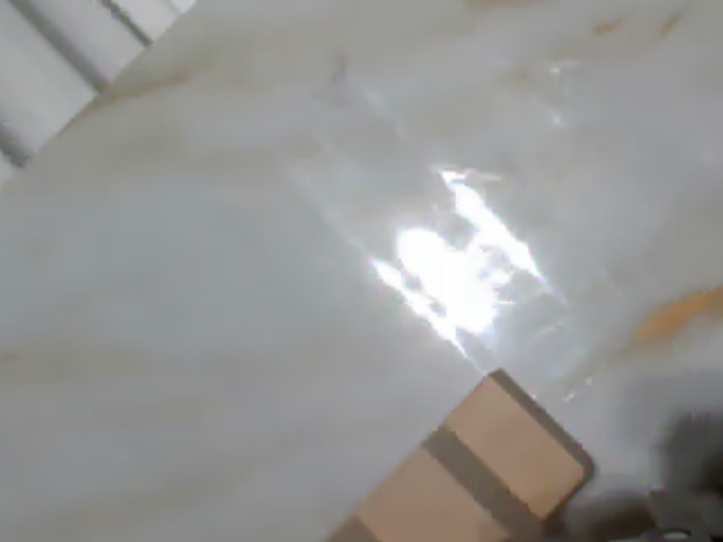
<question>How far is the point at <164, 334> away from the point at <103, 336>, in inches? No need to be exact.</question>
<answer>1 inch</answer>
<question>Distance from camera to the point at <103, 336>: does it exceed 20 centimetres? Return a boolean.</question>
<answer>true</answer>
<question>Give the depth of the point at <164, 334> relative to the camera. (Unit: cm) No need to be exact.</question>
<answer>42 centimetres</answer>
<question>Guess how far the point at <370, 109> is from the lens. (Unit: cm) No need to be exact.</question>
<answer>41 centimetres</answer>
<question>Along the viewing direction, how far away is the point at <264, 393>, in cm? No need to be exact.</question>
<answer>41 centimetres</answer>
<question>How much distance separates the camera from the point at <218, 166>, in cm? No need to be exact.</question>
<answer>42 centimetres</answer>
